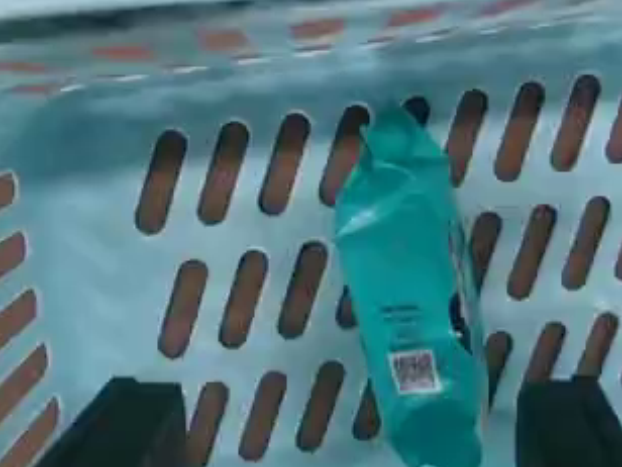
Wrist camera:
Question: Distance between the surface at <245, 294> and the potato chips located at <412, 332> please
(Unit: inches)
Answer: 2.8

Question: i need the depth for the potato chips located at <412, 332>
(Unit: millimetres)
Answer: 253

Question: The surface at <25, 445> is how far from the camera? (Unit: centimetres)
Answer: 25.8

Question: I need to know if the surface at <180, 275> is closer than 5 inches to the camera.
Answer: no

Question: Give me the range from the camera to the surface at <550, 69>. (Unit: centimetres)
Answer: 27.7

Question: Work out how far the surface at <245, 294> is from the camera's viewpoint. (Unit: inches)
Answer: 11.6

